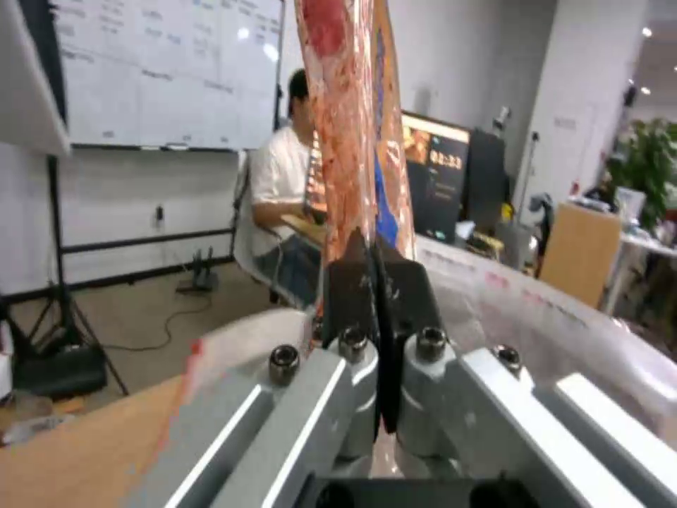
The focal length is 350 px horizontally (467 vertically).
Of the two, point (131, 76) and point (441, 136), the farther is point (131, 76).
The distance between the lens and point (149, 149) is 245 centimetres.
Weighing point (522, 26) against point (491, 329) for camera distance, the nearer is point (491, 329).
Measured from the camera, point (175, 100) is 250 centimetres away.
